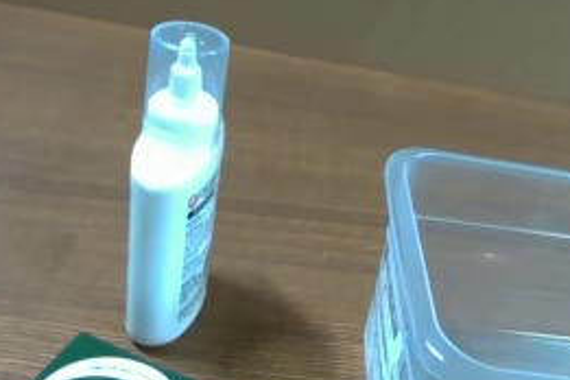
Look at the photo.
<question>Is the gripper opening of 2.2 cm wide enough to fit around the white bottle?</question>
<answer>no</answer>
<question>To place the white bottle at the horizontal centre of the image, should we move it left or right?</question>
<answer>right</answer>
